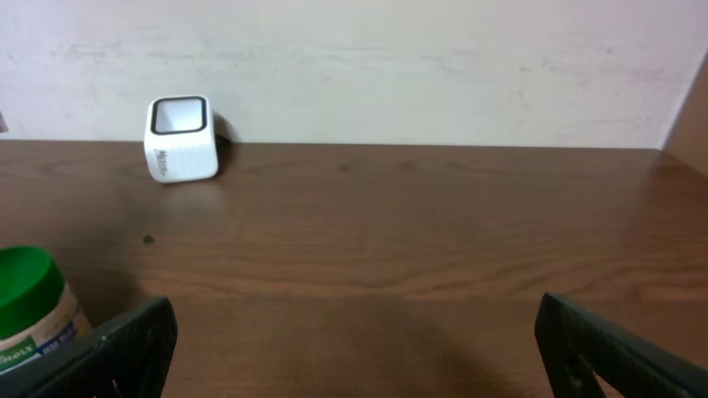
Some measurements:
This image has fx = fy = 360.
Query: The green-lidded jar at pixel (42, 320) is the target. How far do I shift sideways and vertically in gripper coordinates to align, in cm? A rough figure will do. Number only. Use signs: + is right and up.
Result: -18, -8
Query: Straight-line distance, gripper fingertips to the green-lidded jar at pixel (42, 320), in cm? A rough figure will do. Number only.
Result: 22
